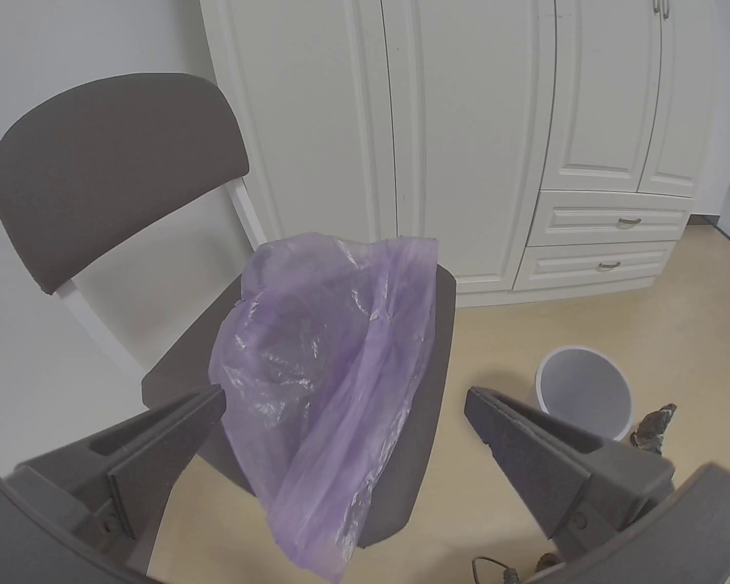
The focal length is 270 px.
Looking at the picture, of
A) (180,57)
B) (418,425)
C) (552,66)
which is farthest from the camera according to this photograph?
(180,57)

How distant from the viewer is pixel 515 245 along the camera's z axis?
742 millimetres

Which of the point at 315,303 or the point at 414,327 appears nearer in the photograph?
the point at 315,303

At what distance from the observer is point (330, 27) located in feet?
1.254

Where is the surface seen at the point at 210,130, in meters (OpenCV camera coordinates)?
(-0.243, -0.252, 0.331)

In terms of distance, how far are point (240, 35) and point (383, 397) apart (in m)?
0.719

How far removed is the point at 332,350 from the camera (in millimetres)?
259

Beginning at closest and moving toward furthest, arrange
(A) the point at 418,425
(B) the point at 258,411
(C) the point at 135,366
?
(B) the point at 258,411 < (A) the point at 418,425 < (C) the point at 135,366

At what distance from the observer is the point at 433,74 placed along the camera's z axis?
449 millimetres

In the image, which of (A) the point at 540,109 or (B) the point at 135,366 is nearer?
(B) the point at 135,366

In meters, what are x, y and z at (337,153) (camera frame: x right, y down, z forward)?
(-0.062, -0.327, 0.576)

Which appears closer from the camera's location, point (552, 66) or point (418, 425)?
point (418, 425)

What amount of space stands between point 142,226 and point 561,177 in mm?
914

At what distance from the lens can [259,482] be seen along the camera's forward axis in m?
0.169

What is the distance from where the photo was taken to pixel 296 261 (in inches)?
10.69

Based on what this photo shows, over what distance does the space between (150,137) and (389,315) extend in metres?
0.390

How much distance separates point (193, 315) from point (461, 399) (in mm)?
801

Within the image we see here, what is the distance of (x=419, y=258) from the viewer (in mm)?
386

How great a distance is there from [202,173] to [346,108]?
0.354 metres

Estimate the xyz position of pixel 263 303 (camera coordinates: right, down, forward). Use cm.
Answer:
(-8.7, 1.1, 22.2)

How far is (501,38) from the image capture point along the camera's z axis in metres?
0.380

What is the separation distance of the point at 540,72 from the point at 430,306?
1.990 feet

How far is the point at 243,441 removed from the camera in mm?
176
